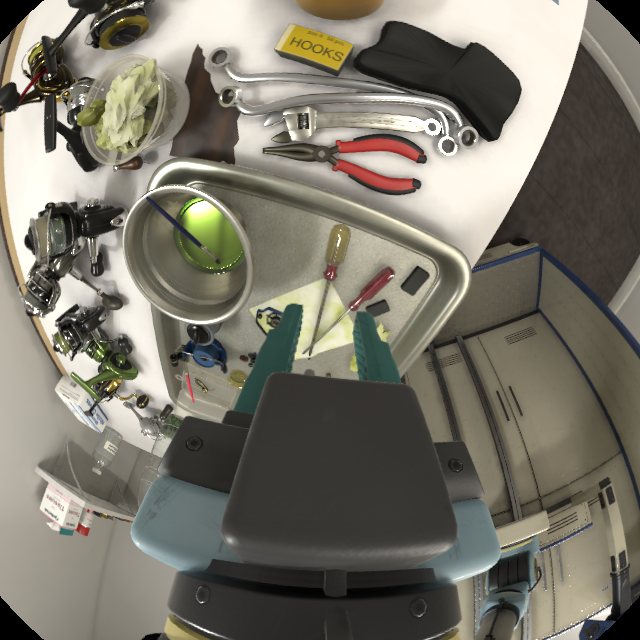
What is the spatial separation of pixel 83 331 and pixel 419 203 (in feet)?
1.546

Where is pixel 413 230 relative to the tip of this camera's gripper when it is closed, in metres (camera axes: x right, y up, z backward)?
(0.071, 0.073, -0.023)

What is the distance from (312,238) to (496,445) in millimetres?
859

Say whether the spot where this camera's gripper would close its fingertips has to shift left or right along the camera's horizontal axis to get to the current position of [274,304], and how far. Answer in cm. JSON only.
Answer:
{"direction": "left", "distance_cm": 5.6}

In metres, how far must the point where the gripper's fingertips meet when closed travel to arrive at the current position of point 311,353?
0.157

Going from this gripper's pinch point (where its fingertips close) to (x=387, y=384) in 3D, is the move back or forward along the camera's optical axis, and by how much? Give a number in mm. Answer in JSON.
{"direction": "back", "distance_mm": 119}

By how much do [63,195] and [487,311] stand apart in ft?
4.403

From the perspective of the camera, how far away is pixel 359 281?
25.5 cm

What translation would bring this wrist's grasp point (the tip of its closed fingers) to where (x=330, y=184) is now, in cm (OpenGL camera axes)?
(0.3, 11.6, -3.0)

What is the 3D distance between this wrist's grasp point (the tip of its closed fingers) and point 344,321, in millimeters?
121

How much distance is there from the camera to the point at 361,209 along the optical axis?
185mm

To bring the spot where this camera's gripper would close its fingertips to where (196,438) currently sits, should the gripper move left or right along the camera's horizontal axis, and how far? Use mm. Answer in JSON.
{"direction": "left", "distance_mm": 37}

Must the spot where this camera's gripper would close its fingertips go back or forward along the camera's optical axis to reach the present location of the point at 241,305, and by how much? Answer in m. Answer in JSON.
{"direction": "forward", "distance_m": 0.032}

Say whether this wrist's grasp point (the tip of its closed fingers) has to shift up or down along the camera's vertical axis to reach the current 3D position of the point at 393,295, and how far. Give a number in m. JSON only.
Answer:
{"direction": "up", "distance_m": 0.025}

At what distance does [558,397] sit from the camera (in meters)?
0.607

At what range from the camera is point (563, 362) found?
0.675 m

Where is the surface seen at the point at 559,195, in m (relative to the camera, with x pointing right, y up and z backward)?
(1.111, 0.577, -0.702)

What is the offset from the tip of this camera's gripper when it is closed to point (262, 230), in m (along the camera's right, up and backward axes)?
(-0.060, 0.084, -0.058)

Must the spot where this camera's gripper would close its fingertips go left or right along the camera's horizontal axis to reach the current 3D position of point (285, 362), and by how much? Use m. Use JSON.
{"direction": "left", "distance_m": 0.020}

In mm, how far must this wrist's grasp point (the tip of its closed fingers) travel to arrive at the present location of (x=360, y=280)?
101
